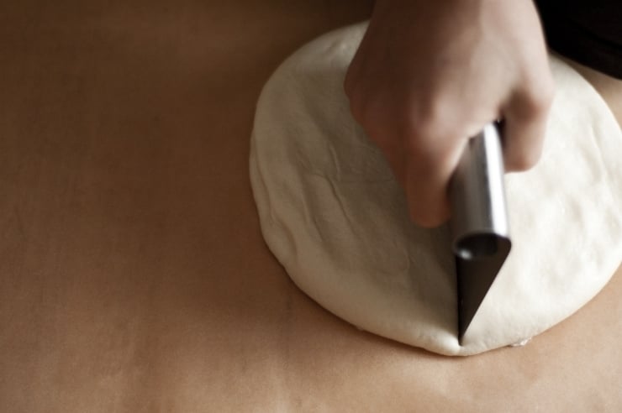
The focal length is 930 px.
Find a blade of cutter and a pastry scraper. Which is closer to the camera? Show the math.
Blade of cutter: pixel (478, 278), depth ≈ 59.2 cm
Pastry scraper: pixel (477, 221), depth ≈ 50.8 cm
Comparison: 50.8 < 59.2
Closer: pastry scraper
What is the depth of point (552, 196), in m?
0.69
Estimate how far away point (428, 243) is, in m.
0.67
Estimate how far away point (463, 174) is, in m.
0.52
